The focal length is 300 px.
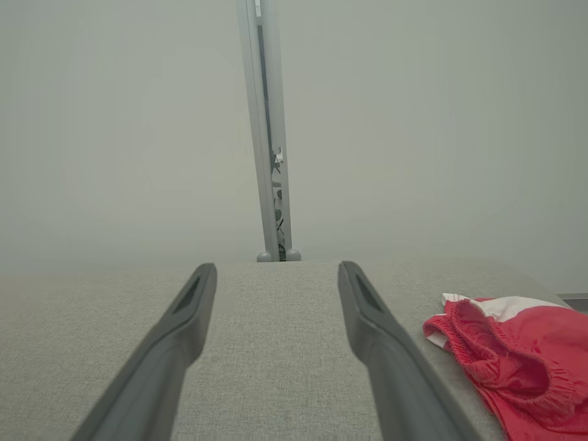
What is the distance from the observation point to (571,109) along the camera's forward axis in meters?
0.656

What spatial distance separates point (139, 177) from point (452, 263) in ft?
2.222

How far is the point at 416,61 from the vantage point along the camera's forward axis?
0.636 meters

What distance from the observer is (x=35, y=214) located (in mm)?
730

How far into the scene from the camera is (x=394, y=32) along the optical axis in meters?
0.619

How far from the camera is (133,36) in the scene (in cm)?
61.4

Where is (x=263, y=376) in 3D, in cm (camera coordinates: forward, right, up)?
(26.0, -2.7, -14.1)

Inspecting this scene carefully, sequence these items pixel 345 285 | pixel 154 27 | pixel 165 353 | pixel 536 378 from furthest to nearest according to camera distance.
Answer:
pixel 154 27
pixel 536 378
pixel 345 285
pixel 165 353

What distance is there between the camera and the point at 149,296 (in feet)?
1.281

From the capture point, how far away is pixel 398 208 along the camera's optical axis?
2.438 feet

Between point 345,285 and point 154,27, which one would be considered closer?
point 345,285

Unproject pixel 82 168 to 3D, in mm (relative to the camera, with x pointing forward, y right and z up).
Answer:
(698, -508, 127)

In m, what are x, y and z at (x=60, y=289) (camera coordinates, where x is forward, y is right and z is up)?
(0.429, -0.359, -0.105)

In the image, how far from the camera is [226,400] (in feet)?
0.780

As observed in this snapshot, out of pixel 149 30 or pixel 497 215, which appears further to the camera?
pixel 497 215

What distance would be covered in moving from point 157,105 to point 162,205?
230 millimetres

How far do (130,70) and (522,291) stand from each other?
0.793m

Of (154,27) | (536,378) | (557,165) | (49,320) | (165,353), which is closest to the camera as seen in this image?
(165,353)

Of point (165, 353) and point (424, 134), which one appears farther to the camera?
point (424, 134)

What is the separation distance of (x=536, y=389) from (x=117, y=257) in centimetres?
86.3

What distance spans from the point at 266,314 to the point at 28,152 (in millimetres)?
741

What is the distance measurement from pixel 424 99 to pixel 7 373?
2.605 feet

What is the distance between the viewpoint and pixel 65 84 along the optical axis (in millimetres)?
637
